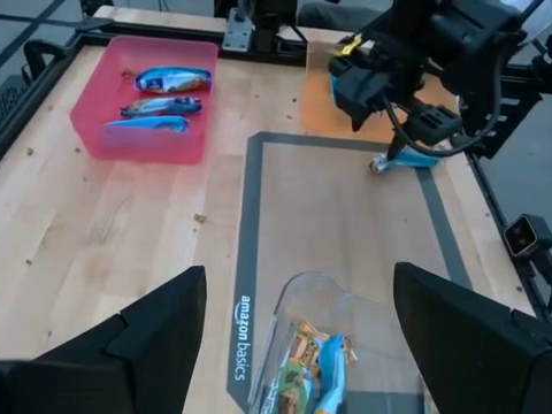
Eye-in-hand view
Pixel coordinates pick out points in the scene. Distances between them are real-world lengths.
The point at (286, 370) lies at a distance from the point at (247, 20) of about 730 millimetres.
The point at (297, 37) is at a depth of 809 millimetres.
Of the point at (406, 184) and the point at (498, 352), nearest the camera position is the point at (498, 352).
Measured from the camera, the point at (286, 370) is 363 millimetres away.
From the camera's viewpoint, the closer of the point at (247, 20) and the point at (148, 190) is the point at (148, 190).
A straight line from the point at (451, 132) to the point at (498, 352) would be 404 millimetres long.
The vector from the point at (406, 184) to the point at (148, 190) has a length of 382 millimetres.
